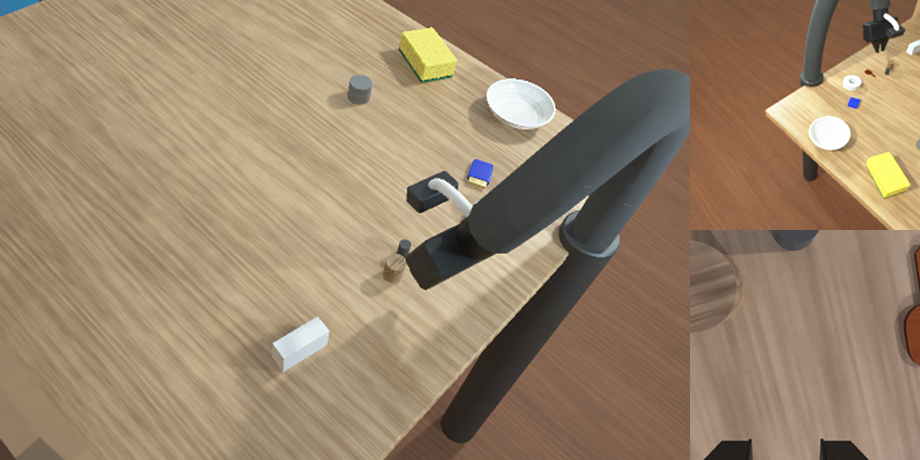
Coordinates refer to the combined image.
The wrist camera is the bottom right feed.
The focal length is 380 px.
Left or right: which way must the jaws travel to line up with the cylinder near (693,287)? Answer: left
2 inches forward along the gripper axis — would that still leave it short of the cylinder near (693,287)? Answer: No.
